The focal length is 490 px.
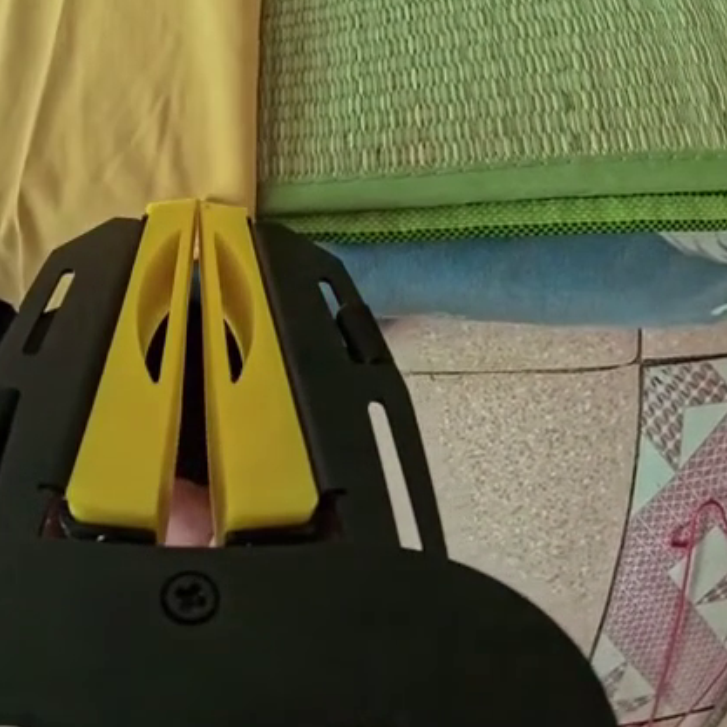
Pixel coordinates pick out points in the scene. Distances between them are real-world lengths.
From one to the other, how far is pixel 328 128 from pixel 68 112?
135mm

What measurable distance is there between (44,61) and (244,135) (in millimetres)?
150

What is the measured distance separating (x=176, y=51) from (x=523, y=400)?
664 mm

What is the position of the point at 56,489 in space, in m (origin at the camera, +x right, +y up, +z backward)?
(-0.040, -0.020, -0.058)

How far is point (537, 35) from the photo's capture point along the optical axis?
0.159m

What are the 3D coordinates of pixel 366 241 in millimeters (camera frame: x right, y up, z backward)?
(2, 45, -183)

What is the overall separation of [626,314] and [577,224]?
7.8 cm

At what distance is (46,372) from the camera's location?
0.067 metres

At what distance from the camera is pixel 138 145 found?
0.183 meters

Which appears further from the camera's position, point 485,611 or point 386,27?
point 386,27

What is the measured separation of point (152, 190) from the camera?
0.595 feet

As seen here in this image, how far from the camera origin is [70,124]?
187 millimetres

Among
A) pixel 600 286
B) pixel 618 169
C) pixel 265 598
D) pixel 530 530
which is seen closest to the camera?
pixel 265 598

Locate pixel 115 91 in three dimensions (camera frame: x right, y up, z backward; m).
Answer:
(-0.113, 0.127, -0.183)

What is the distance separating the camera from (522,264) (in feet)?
0.611

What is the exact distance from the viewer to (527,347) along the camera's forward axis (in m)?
0.720

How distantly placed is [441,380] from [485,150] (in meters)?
0.593

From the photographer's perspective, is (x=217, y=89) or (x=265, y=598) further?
(x=217, y=89)

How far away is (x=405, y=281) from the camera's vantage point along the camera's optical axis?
0.205m

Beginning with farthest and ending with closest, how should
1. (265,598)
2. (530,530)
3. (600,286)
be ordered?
(530,530)
(600,286)
(265,598)

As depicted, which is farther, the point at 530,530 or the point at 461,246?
the point at 530,530

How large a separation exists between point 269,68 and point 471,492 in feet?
2.258

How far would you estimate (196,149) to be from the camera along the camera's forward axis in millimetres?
177
